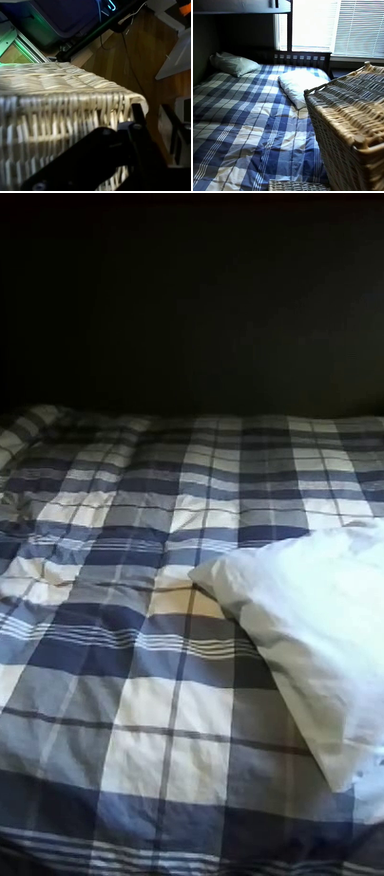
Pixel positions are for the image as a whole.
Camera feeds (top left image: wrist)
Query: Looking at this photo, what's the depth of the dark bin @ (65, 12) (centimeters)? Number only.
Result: 71.9
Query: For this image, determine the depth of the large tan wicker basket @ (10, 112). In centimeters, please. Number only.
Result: 14.1
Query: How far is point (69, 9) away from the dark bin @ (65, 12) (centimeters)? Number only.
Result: 2.1
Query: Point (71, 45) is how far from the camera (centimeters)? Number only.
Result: 79.9
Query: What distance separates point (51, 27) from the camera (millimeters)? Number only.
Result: 658
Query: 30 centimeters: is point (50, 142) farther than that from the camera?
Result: No
